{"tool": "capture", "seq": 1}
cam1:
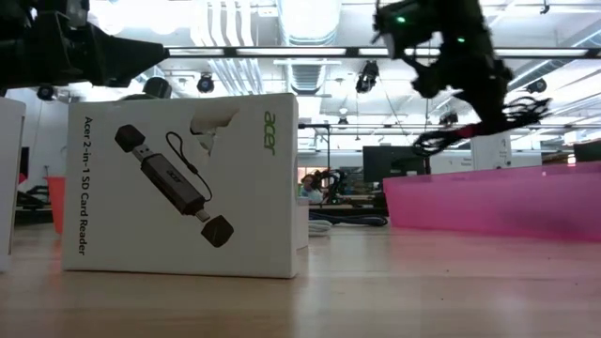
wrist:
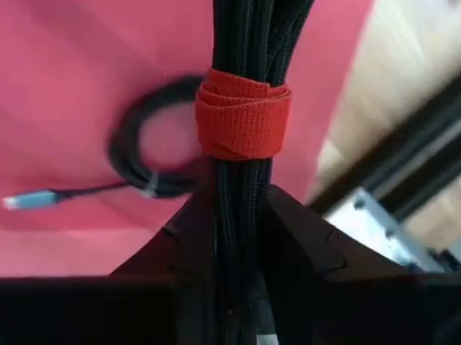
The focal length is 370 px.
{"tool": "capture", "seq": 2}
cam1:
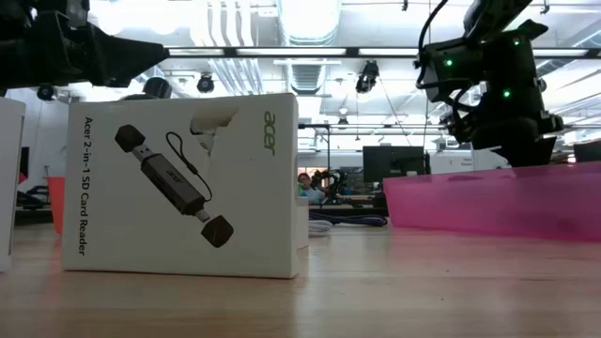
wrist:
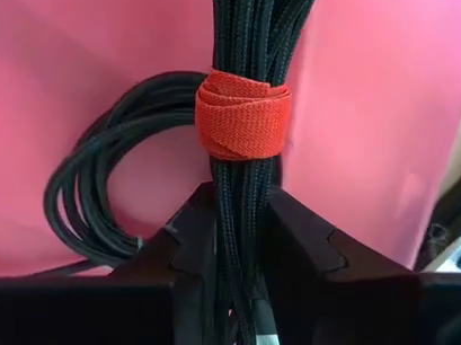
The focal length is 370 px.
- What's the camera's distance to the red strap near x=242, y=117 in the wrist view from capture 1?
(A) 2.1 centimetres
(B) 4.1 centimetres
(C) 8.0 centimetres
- C
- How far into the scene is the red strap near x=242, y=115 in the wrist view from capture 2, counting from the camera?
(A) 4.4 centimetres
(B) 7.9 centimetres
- B
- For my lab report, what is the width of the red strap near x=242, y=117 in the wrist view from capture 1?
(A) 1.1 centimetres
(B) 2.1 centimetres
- B
